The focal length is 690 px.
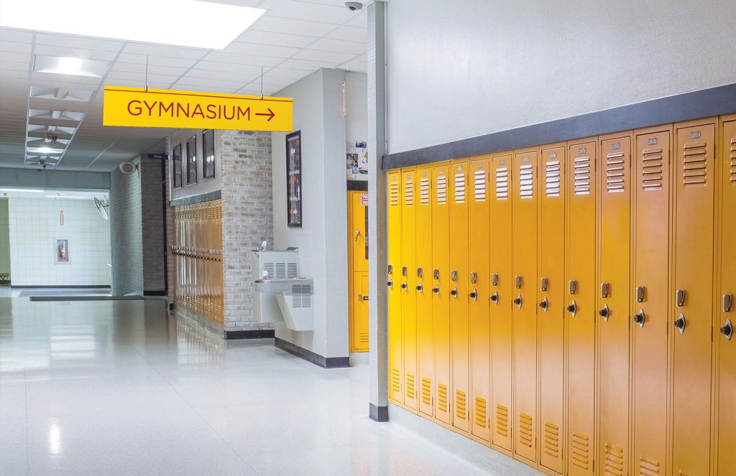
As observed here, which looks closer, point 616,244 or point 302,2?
point 616,244

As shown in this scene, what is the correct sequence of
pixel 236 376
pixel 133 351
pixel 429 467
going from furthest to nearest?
1. pixel 133 351
2. pixel 236 376
3. pixel 429 467

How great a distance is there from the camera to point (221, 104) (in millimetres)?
6281

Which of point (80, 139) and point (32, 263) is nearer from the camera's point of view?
point (80, 139)

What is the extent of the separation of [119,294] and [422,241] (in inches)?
654

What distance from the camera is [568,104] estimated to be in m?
3.71

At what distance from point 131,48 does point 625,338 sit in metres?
5.34

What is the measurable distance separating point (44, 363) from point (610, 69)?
7.06 metres

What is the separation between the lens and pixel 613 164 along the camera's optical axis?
11.0 feet

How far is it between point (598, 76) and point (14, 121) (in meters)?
10.1

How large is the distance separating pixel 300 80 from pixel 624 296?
5.73 metres

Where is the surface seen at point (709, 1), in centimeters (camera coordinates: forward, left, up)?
(290, -144, 100)

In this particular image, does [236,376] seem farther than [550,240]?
Yes

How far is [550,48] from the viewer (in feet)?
12.5

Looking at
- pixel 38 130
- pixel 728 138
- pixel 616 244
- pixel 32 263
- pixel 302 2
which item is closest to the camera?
pixel 728 138

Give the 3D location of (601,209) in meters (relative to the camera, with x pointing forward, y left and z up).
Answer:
(3.42, -1.16, 0.14)

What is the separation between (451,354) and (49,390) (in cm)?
409

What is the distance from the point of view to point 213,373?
7328 millimetres

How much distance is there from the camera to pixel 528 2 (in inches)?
156

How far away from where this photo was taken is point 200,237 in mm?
11180

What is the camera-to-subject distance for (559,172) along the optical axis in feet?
12.2

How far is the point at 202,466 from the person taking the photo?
4.34 m

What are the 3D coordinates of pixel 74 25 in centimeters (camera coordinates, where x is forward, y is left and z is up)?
(600, 255, 185)
